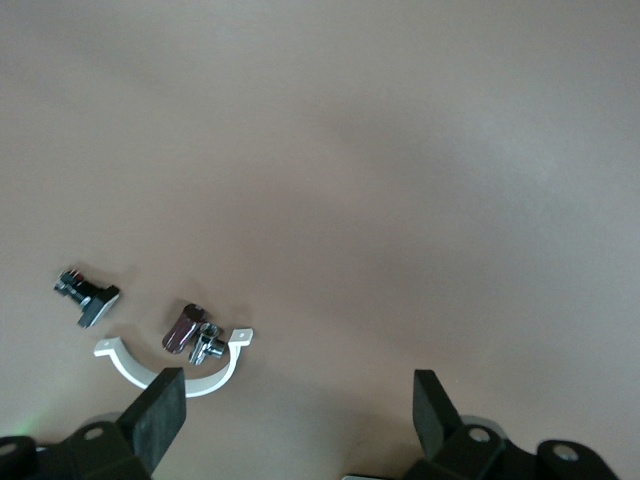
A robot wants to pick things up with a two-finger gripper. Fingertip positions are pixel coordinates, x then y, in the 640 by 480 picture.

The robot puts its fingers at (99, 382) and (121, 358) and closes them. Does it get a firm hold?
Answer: No

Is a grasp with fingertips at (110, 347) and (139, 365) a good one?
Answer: No

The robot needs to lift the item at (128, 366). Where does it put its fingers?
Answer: [[100, 327], [108, 359]]

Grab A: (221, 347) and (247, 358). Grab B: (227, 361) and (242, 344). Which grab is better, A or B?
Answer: A

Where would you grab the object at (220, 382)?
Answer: [[220, 359], [241, 369]]

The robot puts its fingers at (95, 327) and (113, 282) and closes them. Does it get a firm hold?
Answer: Yes

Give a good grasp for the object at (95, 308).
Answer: [[50, 276], [115, 313]]

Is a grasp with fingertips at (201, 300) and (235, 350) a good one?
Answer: No

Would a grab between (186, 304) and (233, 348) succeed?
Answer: No

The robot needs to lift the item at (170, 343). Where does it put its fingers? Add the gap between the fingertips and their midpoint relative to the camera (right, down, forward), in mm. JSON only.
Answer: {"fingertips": [[174, 310], [208, 359]], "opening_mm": 85, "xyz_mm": [-165, 115, 487]}

